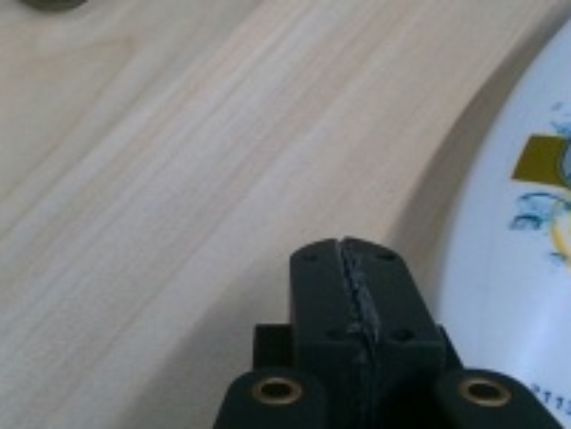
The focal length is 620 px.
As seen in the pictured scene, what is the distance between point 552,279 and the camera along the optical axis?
10.8 cm

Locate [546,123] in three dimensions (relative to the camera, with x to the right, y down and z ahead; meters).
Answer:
(0.054, -0.019, 0.129)

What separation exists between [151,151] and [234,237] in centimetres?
2.8

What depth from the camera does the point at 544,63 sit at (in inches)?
5.72

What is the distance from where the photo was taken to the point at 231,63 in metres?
0.155

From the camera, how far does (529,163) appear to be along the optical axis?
4.87 inches

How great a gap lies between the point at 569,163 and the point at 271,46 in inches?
3.09

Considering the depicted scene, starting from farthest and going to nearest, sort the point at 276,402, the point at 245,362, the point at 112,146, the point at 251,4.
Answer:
the point at 251,4, the point at 112,146, the point at 245,362, the point at 276,402

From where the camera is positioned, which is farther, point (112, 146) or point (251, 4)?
point (251, 4)

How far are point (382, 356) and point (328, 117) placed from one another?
8.7 centimetres

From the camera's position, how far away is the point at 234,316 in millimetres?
122

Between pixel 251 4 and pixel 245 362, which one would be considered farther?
pixel 251 4

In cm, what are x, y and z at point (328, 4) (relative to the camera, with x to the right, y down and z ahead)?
(1.2, -5.7, 17.1)

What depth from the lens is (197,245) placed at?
0.129 metres

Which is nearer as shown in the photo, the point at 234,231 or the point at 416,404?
the point at 416,404

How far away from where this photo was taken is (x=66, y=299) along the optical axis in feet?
0.391

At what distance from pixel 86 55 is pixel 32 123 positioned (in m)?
0.023

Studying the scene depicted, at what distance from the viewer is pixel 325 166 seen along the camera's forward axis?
0.472ft

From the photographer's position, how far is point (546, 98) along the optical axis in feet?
0.441

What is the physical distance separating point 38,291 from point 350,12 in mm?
109

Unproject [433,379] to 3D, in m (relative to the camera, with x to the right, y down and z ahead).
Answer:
(0.018, 0.020, 0.074)

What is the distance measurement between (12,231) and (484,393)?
0.097 meters

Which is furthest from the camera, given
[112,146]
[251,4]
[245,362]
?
[251,4]
